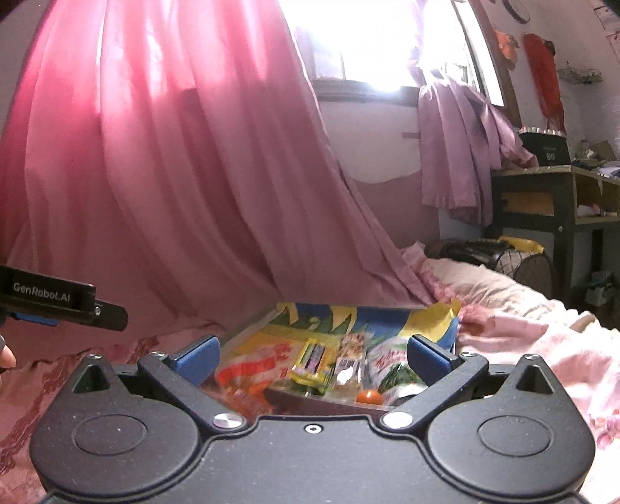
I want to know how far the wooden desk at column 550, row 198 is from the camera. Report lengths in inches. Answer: 23.2
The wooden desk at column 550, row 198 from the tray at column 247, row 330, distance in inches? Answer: 33.2
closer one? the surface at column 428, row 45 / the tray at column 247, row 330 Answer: tray at column 247, row 330
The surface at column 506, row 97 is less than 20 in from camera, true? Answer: no
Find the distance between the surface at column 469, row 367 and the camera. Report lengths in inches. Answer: 3.0
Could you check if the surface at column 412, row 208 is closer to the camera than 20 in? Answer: no
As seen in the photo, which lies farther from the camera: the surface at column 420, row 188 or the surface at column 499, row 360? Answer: surface at column 420, row 188
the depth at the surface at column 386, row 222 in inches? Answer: 32.3
